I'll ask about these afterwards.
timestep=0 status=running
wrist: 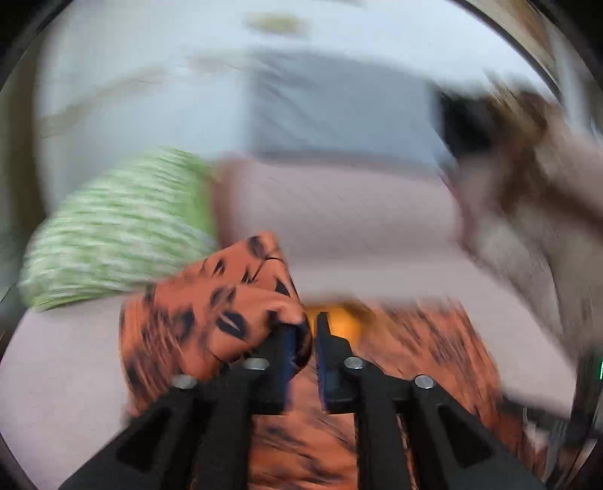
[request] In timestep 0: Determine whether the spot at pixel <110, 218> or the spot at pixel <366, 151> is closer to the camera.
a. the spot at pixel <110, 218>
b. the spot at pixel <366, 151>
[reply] a. the spot at pixel <110, 218>
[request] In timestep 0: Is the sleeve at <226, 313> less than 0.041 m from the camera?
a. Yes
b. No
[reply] b. No
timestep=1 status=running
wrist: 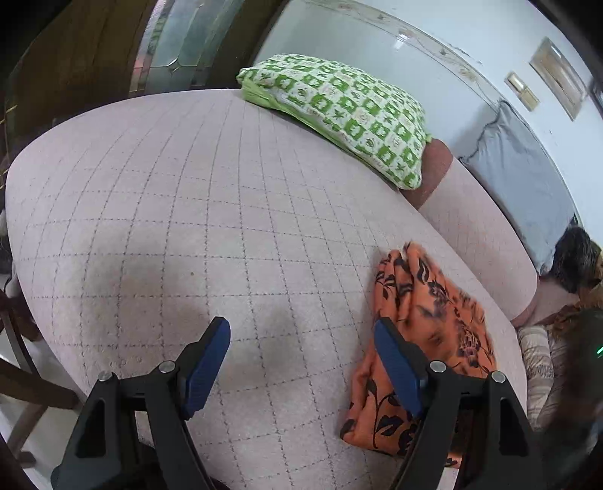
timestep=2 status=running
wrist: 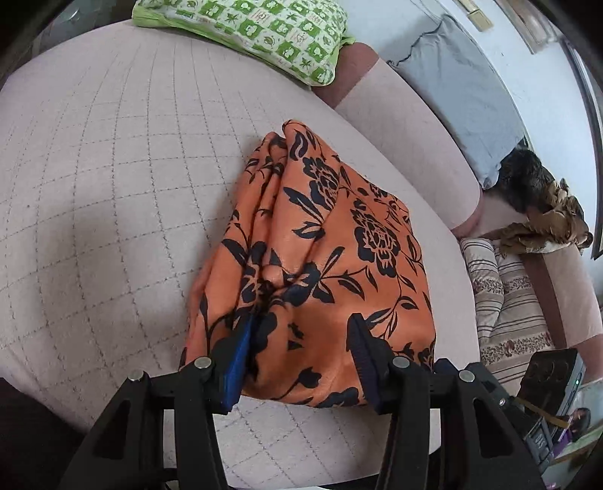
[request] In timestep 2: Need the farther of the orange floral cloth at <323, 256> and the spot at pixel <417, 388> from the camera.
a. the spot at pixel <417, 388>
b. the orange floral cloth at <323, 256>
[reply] b. the orange floral cloth at <323, 256>
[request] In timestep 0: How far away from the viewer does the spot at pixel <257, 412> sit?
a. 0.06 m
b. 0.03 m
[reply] a. 0.06 m
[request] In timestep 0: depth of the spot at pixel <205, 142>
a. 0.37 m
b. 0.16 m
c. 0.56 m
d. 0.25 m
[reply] c. 0.56 m
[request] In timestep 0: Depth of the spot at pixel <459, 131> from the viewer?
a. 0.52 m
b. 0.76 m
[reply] a. 0.52 m
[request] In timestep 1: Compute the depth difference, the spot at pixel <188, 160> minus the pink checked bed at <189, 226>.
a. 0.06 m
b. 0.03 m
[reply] a. 0.06 m
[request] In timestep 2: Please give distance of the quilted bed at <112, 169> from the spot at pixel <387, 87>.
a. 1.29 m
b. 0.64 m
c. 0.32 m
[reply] b. 0.64 m
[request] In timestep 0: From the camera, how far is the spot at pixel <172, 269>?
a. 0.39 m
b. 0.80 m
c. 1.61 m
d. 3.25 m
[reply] a. 0.39 m
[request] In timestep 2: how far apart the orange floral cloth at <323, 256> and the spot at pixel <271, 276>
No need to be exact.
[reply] 0.04 m
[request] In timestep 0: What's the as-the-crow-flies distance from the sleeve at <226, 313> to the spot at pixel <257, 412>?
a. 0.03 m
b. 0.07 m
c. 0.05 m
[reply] c. 0.05 m
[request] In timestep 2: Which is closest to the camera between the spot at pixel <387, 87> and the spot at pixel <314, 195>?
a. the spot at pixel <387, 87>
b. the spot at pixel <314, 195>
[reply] b. the spot at pixel <314, 195>
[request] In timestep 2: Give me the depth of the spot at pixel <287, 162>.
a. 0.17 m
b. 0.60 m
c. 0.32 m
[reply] a. 0.17 m
